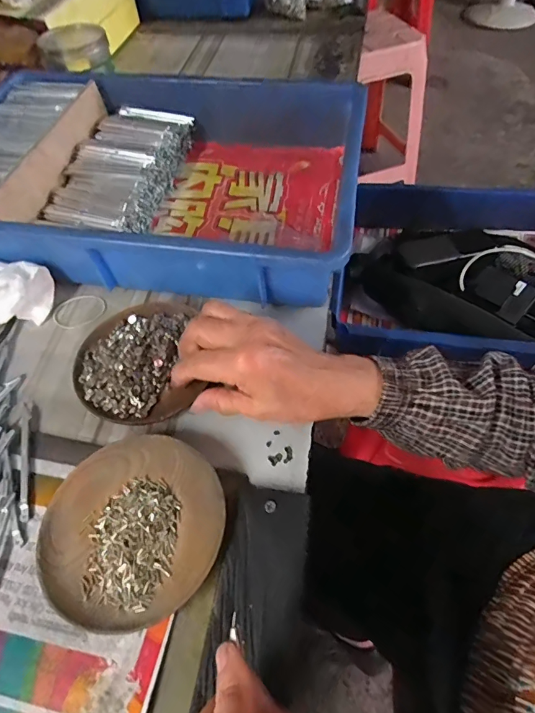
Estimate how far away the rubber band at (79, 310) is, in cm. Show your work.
Endpoints: (53, 318), (106, 304)
Actual size ≈ 5.3 cm
Size in the image = √((106 − 53)² + (318 − 304)²) = 55 px
Focal length ≈ 410 px
Distance = focal length × actual size ÷ size in the image = 410 × 5.3 ÷ 55 = 39.5 cm
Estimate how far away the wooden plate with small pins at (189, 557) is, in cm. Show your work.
Endpoints: (132, 433), (132, 631)
Actual size ≈ 12.9 cm
Size in the image = 631 − 433 = 198 px
Distance = focal length × actual size ÷ size in the image = 410 × 12.9 ÷ 198 = 26.7 cm
